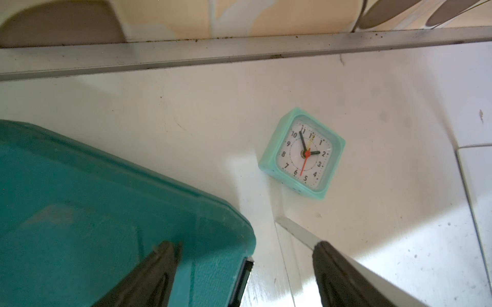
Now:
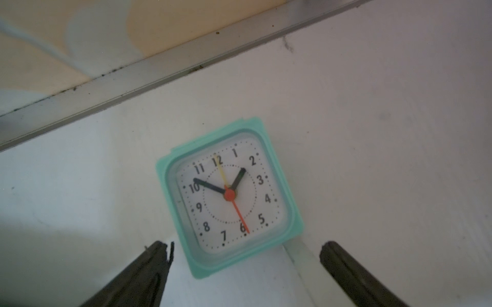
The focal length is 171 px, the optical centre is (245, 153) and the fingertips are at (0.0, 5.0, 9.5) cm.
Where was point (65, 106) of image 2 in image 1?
[187, 51]
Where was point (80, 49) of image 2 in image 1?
[225, 17]
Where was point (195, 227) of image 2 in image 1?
[281, 149]
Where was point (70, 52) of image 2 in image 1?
[217, 17]
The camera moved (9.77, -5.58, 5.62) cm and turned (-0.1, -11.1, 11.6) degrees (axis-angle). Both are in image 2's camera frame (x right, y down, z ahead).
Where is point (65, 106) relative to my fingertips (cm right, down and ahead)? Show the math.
Match in image 1: (187, 51)
Lens distortion: small
Corrected for the turn = (187, 51) rotated by (0.1, 11.1, -11.6) degrees = (204, 66)
Parallax in x = 204 - 65 = 139 px
Pixels from centre = 204 - 245 = -41 px
Depth = (focal length × move right - pixels from centre × move ahead) / parallax = (171 × 9.77 - (-41) × 5.62) / 139 = (1670.67 - (-230.42)) / 139 = 1901.09 / 139 = 13.7 cm
Right of the camera ≈ -14.4 cm
Down from the camera ≈ -3.5 cm
From the fingertips = (right, down, depth) - fingertips = (-14.4, -3.5, 13.7) - (0.0, 5.0, 9.5) = (-14.4, -8.5, 4.2) cm
Between the fingers? no
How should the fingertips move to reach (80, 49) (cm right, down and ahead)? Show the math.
Match in image 1: (225, 17)
Lens distortion: small
Corrected for the turn = (225, 17) rotated by (0.1, 11.1, -11.6) degrees = (231, 22)
Parallax in x = 231 - 80 = 151 px
Pixels from centre = 231 - 245 = -14 px
Depth = (focal length × move right - pixels from centre × move ahead) / parallax = (171 × 9.77 - (-14) × 5.62) / 151 = (1670.67 - (-78.68)) / 151 = 1749.35 / 151 = 11.6 cm
Right of the camera ≈ -11.2 cm
Down from the camera ≈ -6.6 cm
From the fingertips = (right, down, depth) - fingertips = (-11.2, -6.6, 11.6) - (0.0, 5.0, 9.5) = (-11.2, -11.6, 2.1) cm
Between the fingers? no
